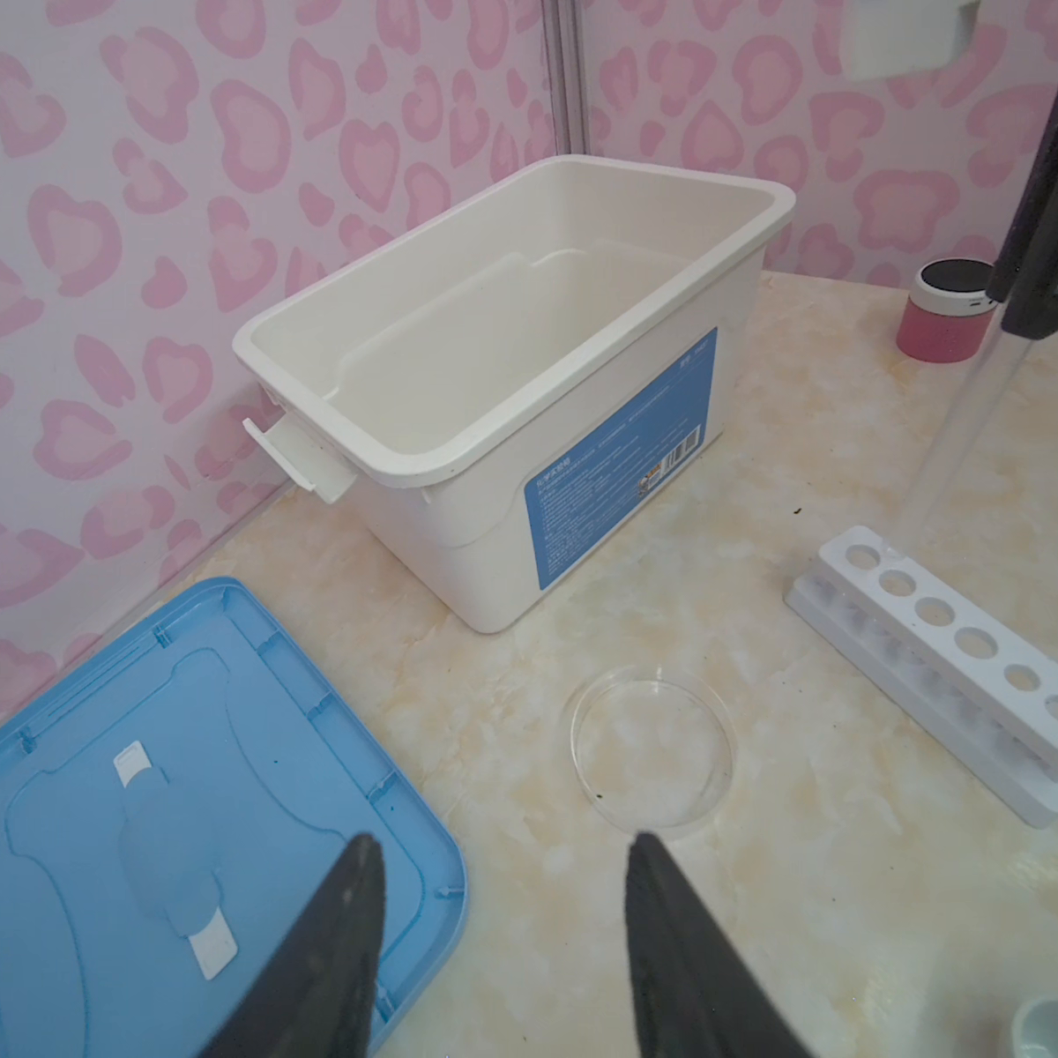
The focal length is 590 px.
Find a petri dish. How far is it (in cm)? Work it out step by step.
Position in the image: (647, 718)
Edges: (570, 751), (734, 751)
Apparent size = 734 - 570 = 164 px
Physical size ≈ 9.2 cm
Distance from the camera = focal length * physical size / apparent size = 590 * 9.2 / 164 = 33.1 cm
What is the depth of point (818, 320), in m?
0.57
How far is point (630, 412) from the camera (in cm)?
37.2
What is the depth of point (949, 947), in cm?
26.0
